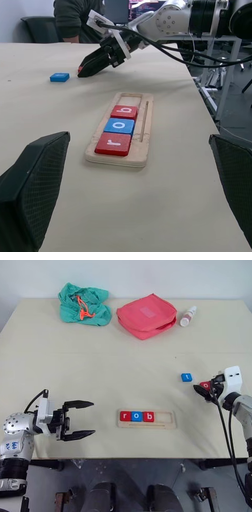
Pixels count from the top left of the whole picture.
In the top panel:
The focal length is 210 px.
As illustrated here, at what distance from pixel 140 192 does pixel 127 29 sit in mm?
301

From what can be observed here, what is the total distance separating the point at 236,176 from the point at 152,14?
35.3 centimetres

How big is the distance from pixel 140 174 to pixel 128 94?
0.167 meters

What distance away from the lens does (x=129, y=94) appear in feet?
1.046

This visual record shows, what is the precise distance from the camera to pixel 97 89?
34.9 centimetres

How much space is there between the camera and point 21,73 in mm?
437

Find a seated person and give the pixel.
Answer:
(75, 18)

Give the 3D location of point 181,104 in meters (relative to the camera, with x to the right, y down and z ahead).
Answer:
(0.082, -0.032, 0.303)

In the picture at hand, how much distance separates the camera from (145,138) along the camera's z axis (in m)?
0.211

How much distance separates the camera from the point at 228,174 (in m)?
0.083

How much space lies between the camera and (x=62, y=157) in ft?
0.294

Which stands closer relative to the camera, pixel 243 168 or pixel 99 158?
pixel 243 168

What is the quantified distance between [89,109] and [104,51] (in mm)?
156

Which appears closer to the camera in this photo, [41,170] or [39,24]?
[41,170]

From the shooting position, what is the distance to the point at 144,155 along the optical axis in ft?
0.617

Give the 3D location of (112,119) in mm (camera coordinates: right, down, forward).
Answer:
(-15, -7, 235)

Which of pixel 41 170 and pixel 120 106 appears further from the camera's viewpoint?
pixel 120 106

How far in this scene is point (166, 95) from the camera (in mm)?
327
